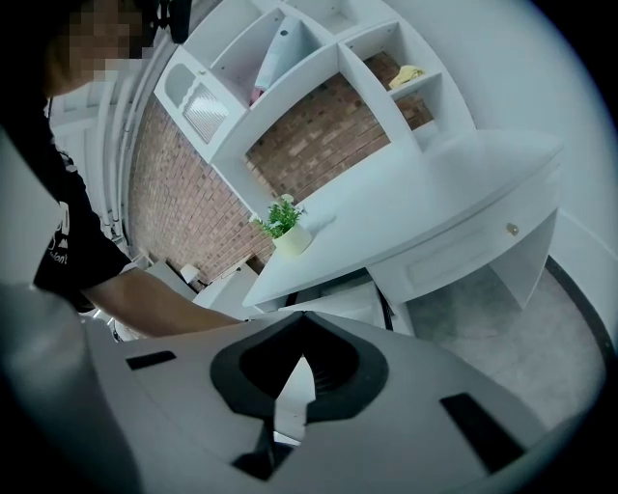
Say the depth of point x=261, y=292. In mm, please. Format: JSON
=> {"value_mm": 410}
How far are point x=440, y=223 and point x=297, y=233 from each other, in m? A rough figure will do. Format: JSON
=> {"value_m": 0.35}
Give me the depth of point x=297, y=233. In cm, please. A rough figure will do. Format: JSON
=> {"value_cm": 44}
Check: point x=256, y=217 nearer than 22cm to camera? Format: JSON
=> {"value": false}
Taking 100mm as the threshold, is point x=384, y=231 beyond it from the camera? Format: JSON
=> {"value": true}
